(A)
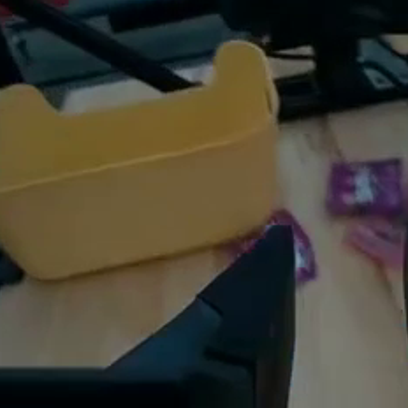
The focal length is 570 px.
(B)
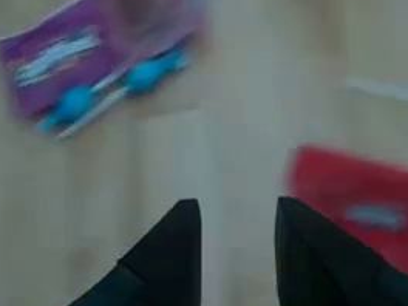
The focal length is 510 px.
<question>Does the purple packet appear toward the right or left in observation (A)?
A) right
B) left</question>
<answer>A</answer>
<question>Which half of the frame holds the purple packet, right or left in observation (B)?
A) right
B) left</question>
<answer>B</answer>
